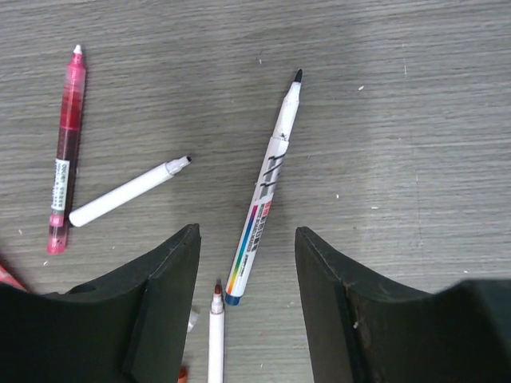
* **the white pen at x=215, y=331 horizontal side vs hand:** Left.
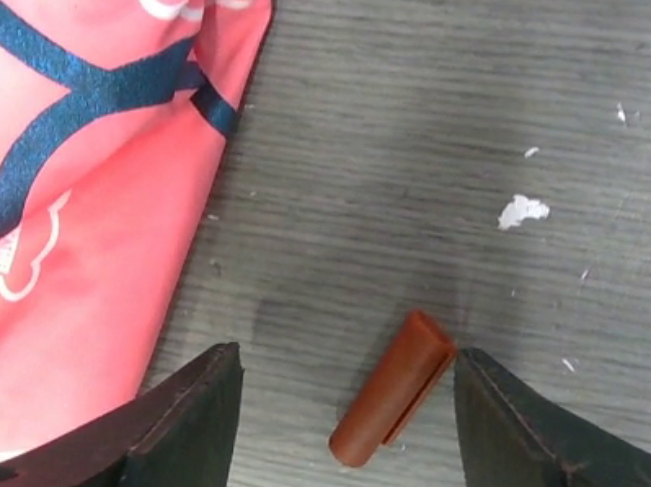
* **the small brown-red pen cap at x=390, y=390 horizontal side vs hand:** Right.
